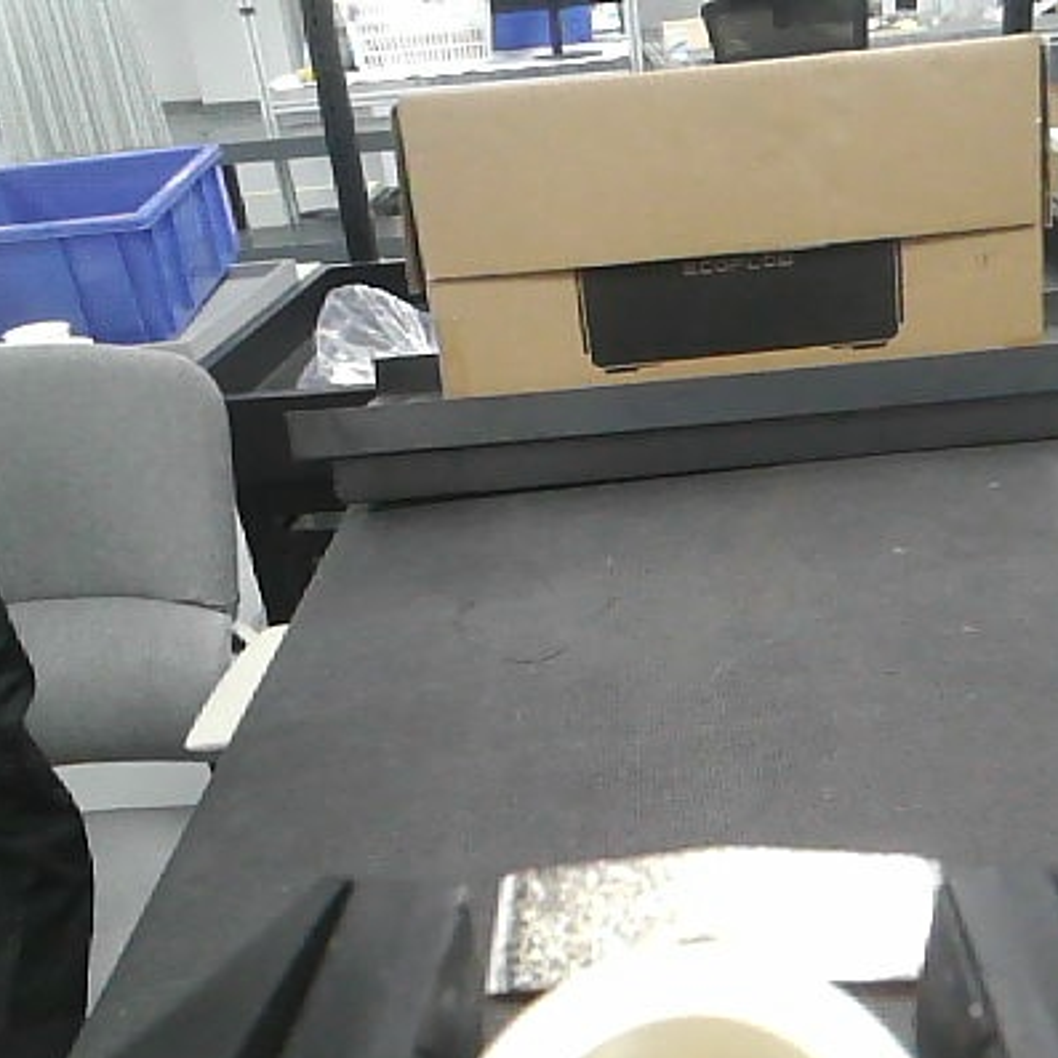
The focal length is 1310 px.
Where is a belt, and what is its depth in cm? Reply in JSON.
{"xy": [926, 616], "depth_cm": 79.8}
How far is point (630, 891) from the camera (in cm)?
14.8
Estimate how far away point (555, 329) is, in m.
0.99
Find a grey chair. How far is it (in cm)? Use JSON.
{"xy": [59, 507], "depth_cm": 123.6}
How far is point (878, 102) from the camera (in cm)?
94.5
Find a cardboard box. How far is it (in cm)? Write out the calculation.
Pixel: (726, 198)
Edges: (411, 247), (1045, 189)
Span in the image = √((1045 − 411)² + (247 − 189)²) = 637 px
Actual span ≈ 46.5 cm
Distance from the camera = focal length × actual span ÷ span in the image = 1310 × 46.5 ÷ 637 = 95.6 cm
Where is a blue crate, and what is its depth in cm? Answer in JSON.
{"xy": [59, 243], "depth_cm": 150.7}
